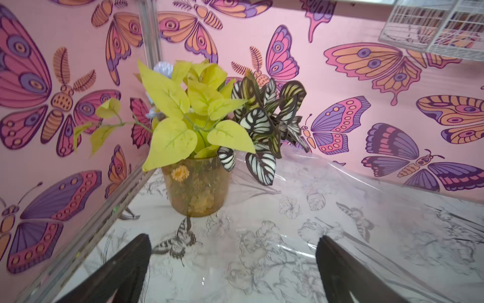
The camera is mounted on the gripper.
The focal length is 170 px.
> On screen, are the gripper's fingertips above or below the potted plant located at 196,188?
The gripper's fingertips appear below the potted plant located at 196,188 in the picture.
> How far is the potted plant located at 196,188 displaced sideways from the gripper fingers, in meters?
That's 0.072 m to the left.
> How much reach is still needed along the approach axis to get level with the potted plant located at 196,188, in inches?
Roughly 7.5 in.
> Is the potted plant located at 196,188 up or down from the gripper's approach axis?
You'd move down.
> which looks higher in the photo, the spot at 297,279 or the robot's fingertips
The robot's fingertips are higher in the photo.
